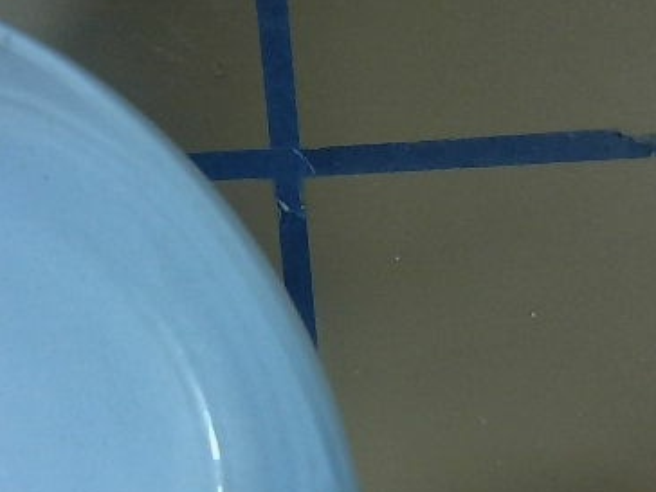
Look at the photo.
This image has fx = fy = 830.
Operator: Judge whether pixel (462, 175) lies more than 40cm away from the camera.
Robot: No.
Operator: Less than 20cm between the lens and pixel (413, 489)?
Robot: No.
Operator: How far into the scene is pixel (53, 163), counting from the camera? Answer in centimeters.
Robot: About 19.2cm.
